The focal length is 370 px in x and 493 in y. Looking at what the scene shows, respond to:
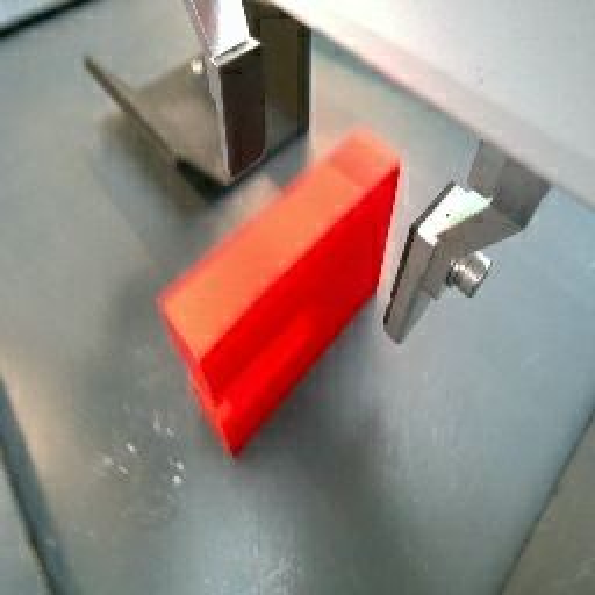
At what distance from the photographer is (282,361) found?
15.1cm

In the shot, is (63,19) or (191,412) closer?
(191,412)

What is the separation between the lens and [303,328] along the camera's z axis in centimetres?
15.2

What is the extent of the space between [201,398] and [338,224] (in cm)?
7.8

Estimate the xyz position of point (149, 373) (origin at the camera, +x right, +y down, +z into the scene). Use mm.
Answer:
(-69, 27, 178)

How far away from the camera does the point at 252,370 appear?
0.451 feet

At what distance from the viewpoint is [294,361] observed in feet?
0.52

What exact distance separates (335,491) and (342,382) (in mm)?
38

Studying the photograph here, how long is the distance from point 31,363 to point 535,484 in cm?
23.7

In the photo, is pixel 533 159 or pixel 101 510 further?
pixel 101 510

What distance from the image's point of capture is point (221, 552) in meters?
0.14

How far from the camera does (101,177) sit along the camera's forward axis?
249 millimetres

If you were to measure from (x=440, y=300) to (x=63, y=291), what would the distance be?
0.681 ft

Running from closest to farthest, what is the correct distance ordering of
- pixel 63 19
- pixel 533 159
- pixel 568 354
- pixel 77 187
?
pixel 533 159
pixel 568 354
pixel 77 187
pixel 63 19

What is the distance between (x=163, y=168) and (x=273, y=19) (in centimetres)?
10.4

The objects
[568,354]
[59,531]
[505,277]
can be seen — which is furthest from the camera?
[505,277]

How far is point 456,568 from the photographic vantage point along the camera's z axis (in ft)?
0.45

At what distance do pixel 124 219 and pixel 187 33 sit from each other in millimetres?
191

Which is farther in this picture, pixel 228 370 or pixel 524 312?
pixel 524 312

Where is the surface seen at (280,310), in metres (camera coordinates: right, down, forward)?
(-0.004, 0.003, 0.132)

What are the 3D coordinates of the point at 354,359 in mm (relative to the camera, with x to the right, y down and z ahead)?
(31, 22, 179)

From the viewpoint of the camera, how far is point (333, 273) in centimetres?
14.9

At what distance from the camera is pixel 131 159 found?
257 mm
